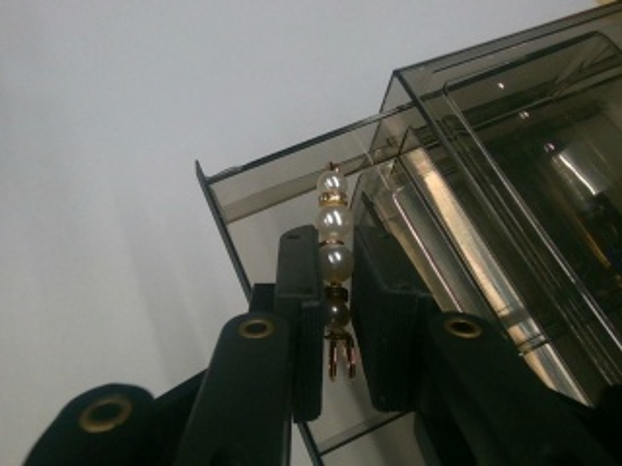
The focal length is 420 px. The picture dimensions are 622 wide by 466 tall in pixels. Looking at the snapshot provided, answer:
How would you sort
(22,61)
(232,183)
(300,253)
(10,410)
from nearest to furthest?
(300,253), (232,183), (10,410), (22,61)

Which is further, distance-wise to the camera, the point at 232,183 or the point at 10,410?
the point at 10,410

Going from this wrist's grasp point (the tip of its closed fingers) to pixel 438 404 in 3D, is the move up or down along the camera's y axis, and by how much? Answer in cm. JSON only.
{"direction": "down", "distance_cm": 2.1}

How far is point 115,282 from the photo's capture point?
196 mm

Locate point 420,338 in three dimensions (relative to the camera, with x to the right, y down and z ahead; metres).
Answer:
(0.019, 0.018, 0.073)

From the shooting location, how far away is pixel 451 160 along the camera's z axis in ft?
0.384

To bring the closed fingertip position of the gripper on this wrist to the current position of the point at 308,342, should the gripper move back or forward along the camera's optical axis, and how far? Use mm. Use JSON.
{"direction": "back", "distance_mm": 39}

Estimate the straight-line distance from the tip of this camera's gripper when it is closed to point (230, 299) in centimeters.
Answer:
9.7

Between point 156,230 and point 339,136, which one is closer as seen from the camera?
point 339,136

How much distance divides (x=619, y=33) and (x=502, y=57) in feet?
0.190

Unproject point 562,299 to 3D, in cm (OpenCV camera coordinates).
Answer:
(5.9, 1.6, 10.3)

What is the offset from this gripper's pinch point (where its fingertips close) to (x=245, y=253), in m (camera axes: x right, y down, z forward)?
(-0.035, 0.004, 0.094)

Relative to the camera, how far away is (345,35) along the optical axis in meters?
0.271

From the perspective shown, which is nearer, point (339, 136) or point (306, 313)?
point (306, 313)

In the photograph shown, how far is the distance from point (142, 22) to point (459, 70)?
0.224m

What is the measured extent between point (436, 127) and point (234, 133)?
14.3 centimetres

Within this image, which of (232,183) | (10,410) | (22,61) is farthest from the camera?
(22,61)

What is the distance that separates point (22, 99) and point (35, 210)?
75mm

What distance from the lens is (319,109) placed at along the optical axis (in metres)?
0.246

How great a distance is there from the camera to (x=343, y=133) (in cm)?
12.0

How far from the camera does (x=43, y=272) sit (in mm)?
195

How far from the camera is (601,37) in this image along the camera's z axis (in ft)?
0.450

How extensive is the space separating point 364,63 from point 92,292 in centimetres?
20.2

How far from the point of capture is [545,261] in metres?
0.104

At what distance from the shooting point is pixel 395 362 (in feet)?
0.248

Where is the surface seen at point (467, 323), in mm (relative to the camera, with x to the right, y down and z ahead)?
(26, 15, 71)

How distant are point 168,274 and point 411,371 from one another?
0.151 m
